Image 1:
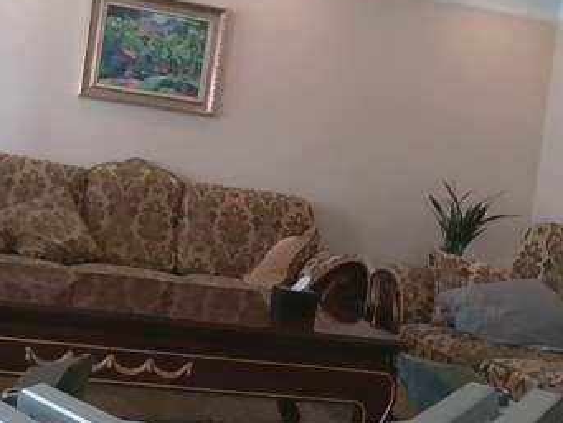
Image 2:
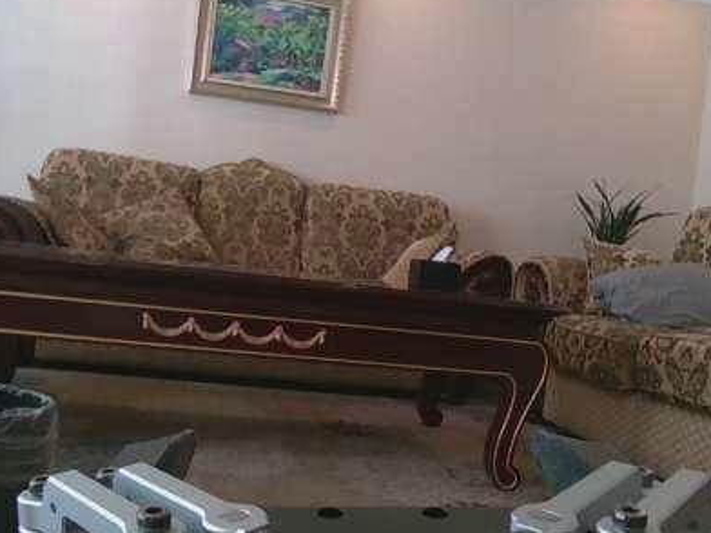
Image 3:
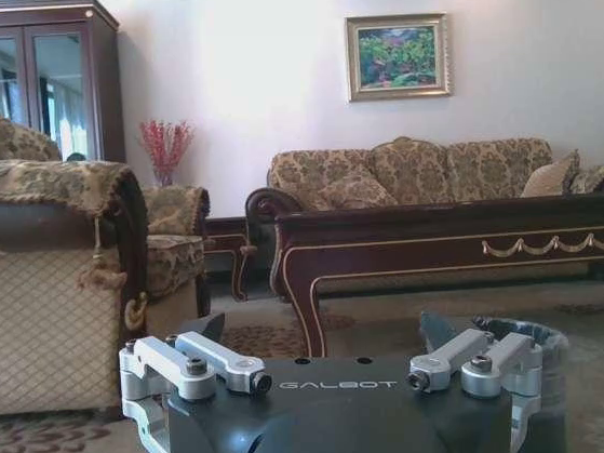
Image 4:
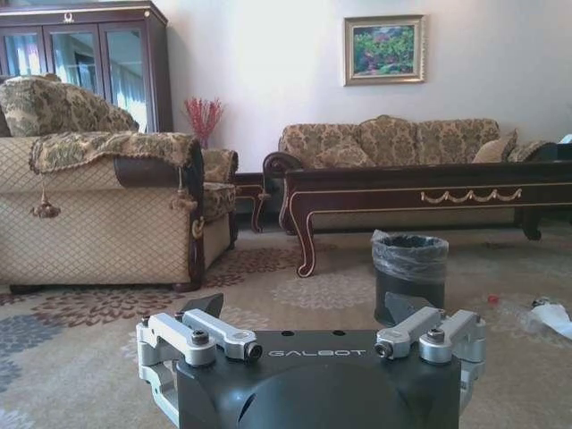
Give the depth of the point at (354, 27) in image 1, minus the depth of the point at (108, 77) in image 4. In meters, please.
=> 0.84 m.
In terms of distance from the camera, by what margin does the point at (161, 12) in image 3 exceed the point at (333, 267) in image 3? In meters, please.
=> 2.00 m.
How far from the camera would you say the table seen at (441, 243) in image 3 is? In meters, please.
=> 1.28 m.
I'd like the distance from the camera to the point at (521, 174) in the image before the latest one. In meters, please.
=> 2.99 m.
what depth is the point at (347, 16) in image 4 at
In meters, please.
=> 3.46 m.
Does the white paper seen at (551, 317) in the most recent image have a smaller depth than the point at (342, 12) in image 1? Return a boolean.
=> True
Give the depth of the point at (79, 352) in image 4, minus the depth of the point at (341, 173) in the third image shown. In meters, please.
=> -1.99 m.
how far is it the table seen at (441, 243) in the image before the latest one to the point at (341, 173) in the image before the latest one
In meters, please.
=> 1.78 m.
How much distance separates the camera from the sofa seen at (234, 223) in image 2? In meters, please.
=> 3.47 m.
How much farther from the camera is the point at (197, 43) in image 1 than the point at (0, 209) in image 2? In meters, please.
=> 1.08 m.
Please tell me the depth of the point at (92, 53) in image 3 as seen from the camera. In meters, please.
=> 2.88 m.
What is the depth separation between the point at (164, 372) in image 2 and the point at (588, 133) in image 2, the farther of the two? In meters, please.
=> 1.28 m.
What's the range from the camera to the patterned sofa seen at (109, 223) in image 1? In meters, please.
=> 3.39 m.
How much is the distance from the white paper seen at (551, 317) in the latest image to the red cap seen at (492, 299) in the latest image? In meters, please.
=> 0.21 m.
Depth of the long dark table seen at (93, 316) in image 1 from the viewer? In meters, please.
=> 1.68 m.
